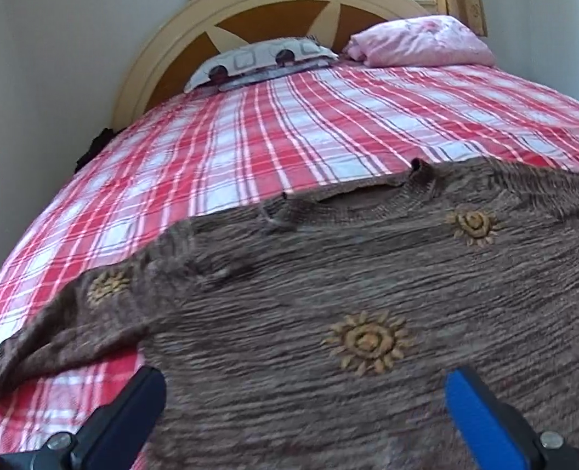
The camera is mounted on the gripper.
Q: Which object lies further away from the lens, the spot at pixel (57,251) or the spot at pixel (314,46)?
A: spot at pixel (314,46)
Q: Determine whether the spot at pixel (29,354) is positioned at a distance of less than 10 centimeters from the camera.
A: no
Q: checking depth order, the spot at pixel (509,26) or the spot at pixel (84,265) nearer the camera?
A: spot at pixel (84,265)
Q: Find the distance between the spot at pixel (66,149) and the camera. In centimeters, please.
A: 160.2
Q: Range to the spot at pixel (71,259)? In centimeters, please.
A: 40.8
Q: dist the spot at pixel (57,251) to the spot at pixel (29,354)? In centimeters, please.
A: 24.5
